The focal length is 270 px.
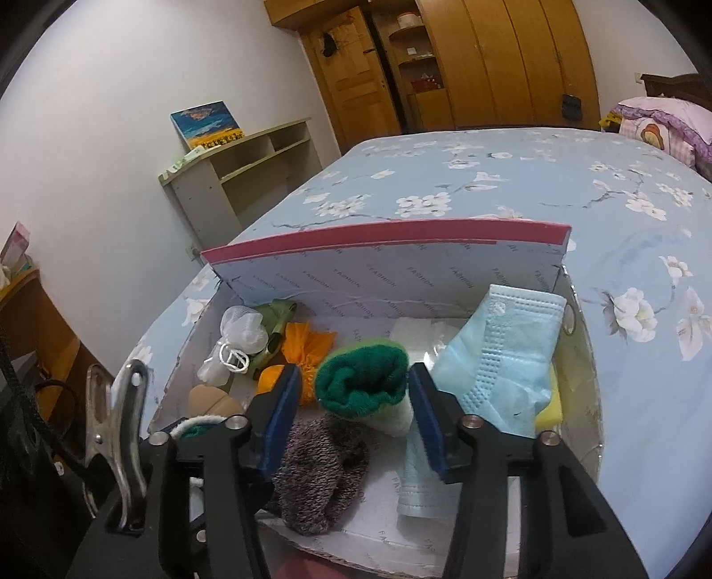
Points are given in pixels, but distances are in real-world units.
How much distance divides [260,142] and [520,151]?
1.447 m

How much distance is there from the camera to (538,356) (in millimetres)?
97

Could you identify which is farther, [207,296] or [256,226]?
[256,226]

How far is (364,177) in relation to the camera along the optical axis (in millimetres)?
597

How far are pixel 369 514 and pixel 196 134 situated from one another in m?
1.855

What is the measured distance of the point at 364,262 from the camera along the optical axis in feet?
0.591

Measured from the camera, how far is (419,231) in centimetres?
14.8

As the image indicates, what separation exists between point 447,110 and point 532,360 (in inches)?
112.23

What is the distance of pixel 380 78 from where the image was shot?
220.6 cm

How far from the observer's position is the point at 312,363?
0.190 meters

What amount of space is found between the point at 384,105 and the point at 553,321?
124.21 inches

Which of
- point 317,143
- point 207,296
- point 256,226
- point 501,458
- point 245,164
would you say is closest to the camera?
point 501,458

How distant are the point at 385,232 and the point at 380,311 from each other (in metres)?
0.078

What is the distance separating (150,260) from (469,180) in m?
1.445

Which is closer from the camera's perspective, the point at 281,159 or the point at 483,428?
the point at 483,428

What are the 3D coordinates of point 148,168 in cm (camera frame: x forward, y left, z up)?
(102.4, 110.7, 69.7)

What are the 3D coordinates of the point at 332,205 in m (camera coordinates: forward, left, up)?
(0.490, 0.045, 0.175)

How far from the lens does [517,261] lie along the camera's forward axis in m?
0.137

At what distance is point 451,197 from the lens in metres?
0.381

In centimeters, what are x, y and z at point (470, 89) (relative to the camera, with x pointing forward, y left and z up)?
(180.9, -105.0, 192.5)

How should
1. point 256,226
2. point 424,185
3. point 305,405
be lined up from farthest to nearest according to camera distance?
point 256,226
point 424,185
point 305,405

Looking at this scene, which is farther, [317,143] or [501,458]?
[317,143]

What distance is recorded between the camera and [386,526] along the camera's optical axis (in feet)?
0.370
